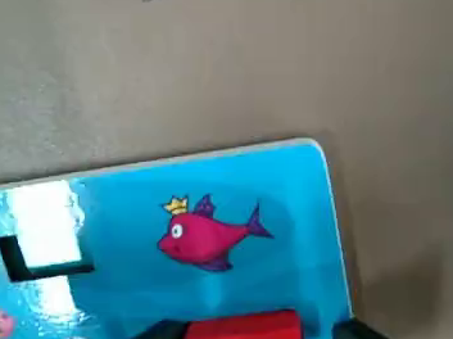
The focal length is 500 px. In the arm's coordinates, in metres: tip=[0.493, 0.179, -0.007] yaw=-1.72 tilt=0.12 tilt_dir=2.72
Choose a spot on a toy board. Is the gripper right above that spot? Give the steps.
Toy board: at (258, 278)
Going straight down, the gripper lands at: (269, 312)
Offset right in the image ≈ -0.002 m
Offset up in the image ≈ 0.018 m
Image right, in the arm's axes = (cos(yaw), sin(yaw)) = (cos(-1.72), sin(-1.72)) = (-0.149, -0.989)
Image up, in the arm's axes = (-sin(yaw), cos(yaw)) = (0.989, -0.149)
Move = offset right * image right + offset up * image up = -0.002 * (-0.149, -0.989) + 0.018 * (0.989, -0.149) = (0.018, -0.001) m
Target = tip + move = (0.493, 0.179) + (0.018, -0.001) = (0.511, 0.178) m
Distance to move = sqrt(0.018^2 + (-0.001)^2) = 0.018 m
Lined up (within 0.02 m)? 0.018 < 0.02, so yes
